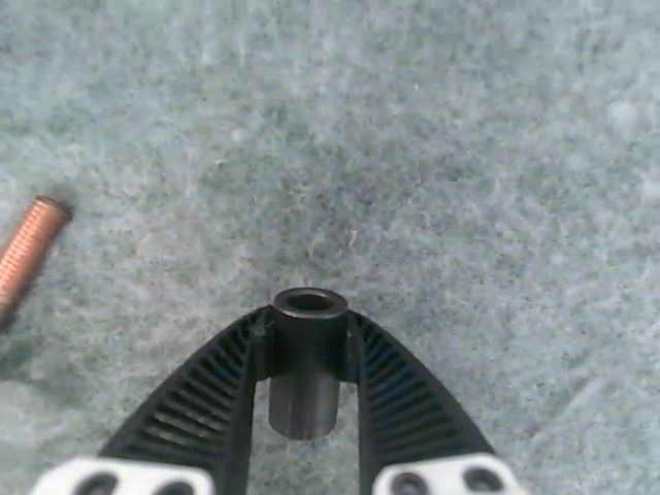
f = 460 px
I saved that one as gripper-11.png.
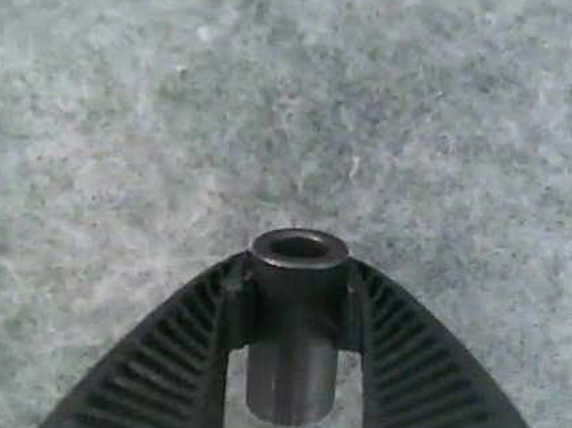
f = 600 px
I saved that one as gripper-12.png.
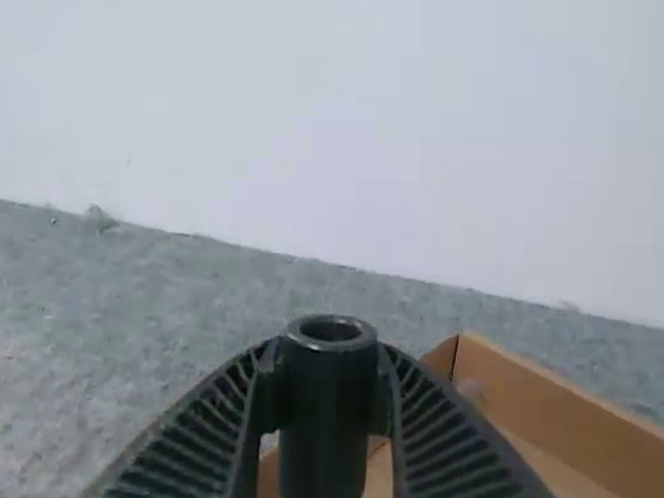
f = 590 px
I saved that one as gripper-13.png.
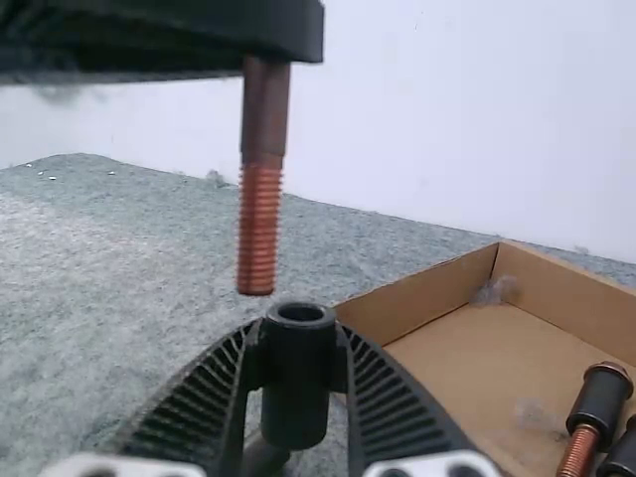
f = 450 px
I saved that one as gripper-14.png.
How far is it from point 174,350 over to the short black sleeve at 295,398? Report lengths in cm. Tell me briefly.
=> Somewhere around 16.9cm.
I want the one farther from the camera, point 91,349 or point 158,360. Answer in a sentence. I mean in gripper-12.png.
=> Point 91,349 sits farther back.
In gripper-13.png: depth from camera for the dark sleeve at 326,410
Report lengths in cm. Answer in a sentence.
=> The dark sleeve at 326,410 sits about 11.8cm away.
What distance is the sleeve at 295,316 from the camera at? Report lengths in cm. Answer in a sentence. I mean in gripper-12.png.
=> It's about 11.6cm away.
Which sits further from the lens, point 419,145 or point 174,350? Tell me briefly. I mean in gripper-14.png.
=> Point 419,145, I'd say.
